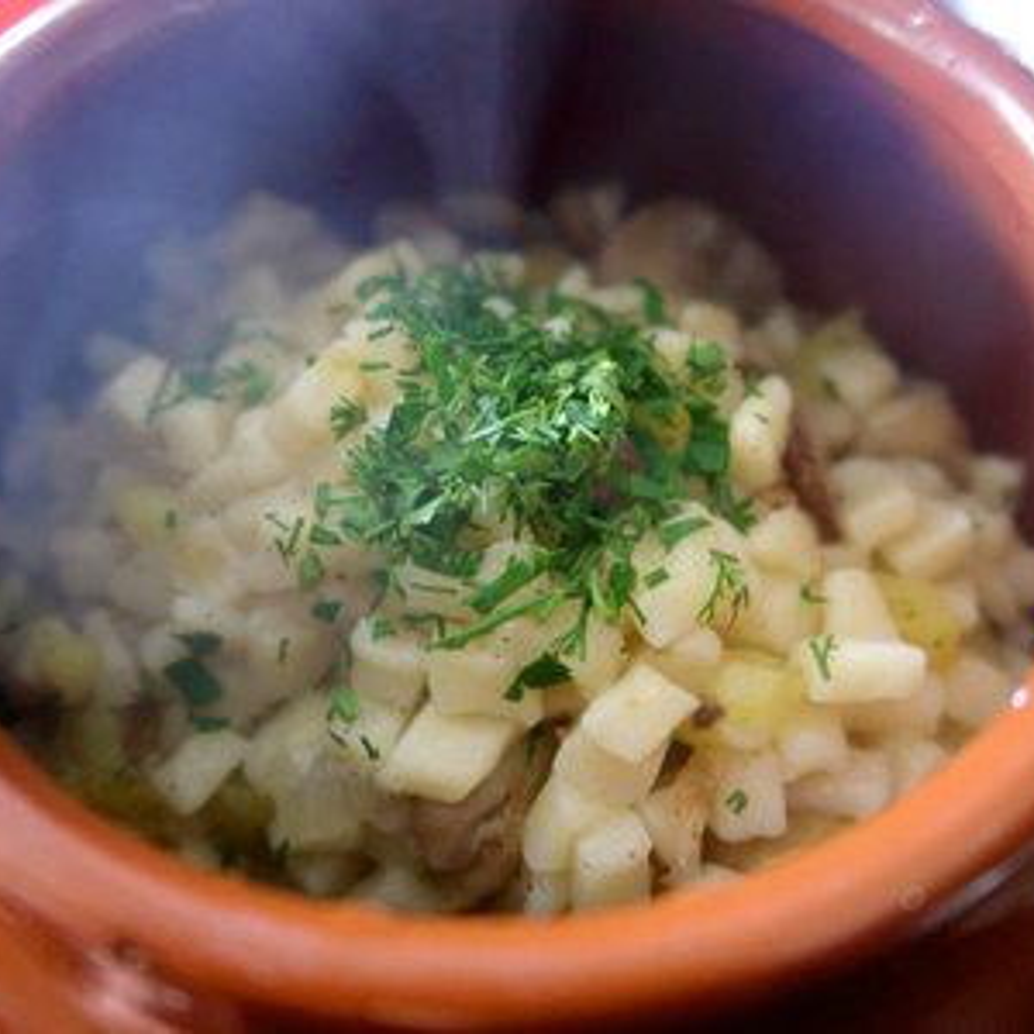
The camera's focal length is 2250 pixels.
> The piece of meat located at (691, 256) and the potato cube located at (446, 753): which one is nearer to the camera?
the potato cube
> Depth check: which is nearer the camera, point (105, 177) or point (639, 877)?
point (639, 877)
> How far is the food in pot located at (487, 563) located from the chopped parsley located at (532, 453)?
~0.4 in
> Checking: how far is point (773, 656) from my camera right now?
~8.5 in
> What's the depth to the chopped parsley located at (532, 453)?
~8.4 in
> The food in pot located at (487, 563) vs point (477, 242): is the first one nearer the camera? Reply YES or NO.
YES
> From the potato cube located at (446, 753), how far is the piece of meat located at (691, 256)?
~3.1 in
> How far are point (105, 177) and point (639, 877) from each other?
~3.8 in
